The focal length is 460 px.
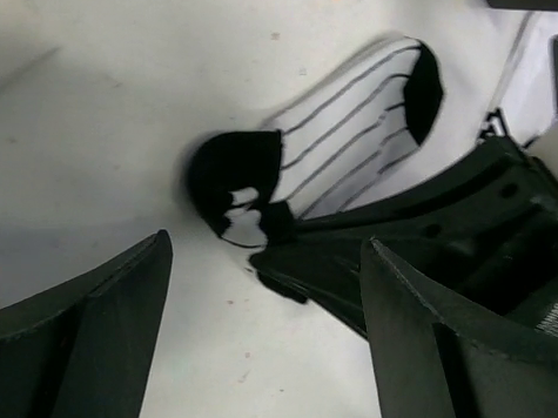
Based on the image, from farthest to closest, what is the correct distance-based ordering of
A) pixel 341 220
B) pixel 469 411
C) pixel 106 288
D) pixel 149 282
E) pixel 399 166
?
pixel 399 166 > pixel 341 220 > pixel 149 282 > pixel 106 288 > pixel 469 411

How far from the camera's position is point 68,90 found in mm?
137

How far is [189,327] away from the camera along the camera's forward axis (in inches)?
8.30

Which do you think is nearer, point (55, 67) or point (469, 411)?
point (469, 411)

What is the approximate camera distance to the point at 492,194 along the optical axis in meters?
0.18

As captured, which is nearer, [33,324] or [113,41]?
[33,324]

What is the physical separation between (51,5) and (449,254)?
166 mm

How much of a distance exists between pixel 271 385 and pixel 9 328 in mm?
231

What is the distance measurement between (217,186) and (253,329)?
0.10 m

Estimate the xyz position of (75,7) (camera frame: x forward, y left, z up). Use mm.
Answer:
(130, 59, 58)

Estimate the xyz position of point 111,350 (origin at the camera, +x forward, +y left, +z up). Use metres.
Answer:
(0.101, 0.037, -0.031)

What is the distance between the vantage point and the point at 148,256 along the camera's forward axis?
0.413 feet

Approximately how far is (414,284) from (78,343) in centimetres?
6.9

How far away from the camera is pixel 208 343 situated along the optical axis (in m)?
0.23

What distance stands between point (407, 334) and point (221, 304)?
0.14 metres

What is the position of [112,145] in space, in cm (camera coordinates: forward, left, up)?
(15.3, 5.6, 2.1)

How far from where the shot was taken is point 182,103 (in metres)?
0.17

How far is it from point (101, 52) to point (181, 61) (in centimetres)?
3.0

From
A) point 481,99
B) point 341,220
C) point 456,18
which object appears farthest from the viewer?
point 481,99

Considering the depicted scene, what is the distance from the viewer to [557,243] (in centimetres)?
16.9

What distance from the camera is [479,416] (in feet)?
0.20

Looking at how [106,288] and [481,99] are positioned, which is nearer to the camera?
[106,288]

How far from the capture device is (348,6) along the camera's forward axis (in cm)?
22.3
